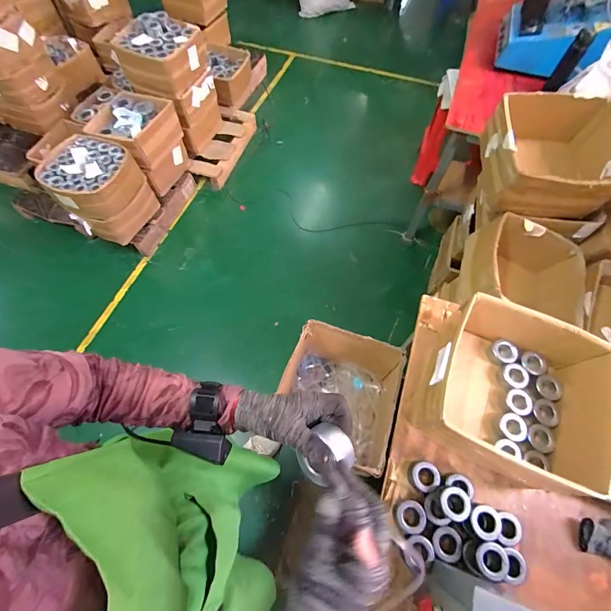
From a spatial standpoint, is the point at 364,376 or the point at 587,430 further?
the point at 364,376

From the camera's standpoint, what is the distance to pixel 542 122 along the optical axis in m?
1.046

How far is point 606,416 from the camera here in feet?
2.260

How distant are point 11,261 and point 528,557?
2391 millimetres

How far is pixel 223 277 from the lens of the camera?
170.3 cm

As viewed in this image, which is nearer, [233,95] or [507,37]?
[507,37]

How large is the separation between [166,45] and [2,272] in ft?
4.630

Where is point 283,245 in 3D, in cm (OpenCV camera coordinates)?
(-12.1, -33.2, 177.1)

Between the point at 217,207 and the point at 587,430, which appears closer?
the point at 587,430

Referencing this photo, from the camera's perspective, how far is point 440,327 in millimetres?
871

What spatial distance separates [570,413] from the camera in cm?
74.1

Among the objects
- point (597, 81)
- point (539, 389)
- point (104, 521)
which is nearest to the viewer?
point (104, 521)

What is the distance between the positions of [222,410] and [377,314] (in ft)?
4.139

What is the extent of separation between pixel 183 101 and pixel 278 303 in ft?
3.651

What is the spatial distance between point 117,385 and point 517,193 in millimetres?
1086

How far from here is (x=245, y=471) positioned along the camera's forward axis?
0.714 m

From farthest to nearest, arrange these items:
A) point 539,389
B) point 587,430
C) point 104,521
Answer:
point 539,389
point 587,430
point 104,521

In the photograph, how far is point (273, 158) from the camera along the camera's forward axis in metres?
2.060

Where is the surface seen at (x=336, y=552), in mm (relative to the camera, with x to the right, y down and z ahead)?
(25, 199, 258)

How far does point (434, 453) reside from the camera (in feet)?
2.485

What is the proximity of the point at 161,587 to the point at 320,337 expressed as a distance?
2.244 ft

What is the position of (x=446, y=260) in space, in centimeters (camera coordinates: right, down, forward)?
(60.9, -19.5, 138.4)

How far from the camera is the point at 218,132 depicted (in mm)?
2016
